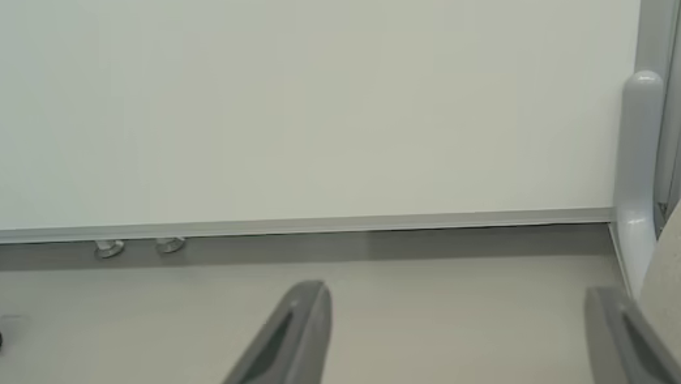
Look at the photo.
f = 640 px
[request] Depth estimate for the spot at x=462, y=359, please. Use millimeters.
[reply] 635
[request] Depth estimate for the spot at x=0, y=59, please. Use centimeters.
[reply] 73
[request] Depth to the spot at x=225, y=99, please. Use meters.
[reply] 0.71
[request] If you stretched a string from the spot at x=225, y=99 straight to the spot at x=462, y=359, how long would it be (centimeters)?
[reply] 37
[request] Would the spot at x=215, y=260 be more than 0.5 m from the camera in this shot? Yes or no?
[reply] yes
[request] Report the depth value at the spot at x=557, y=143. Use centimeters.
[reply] 66
